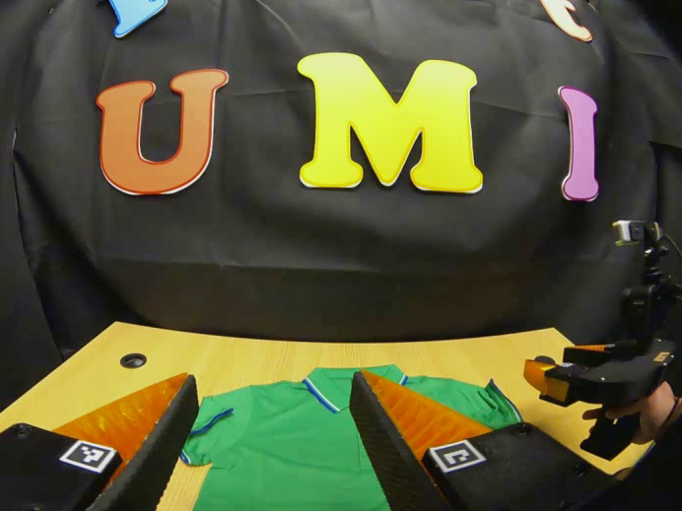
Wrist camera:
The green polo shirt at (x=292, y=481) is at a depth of 0.28 m.
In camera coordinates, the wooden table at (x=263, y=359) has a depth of 0.54 m.
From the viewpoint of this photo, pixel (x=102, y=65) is 0.45 m away.
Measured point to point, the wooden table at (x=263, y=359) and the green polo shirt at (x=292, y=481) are 0.29 m apart.
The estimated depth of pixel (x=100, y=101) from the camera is 0.47 m.
